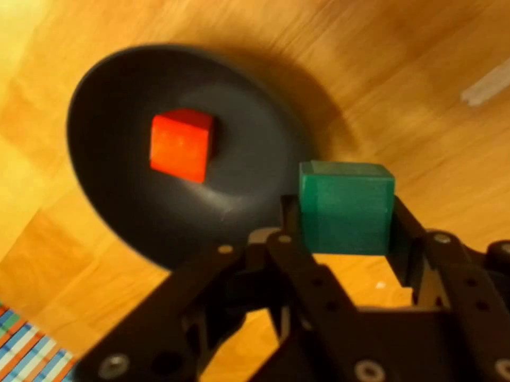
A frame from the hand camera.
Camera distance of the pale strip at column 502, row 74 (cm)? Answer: 22.8
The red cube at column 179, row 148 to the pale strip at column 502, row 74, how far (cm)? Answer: 21.6
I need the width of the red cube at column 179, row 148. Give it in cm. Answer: 4.6
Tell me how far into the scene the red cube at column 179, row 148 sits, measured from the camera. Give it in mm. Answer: 290
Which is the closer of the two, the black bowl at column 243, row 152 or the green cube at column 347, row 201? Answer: green cube
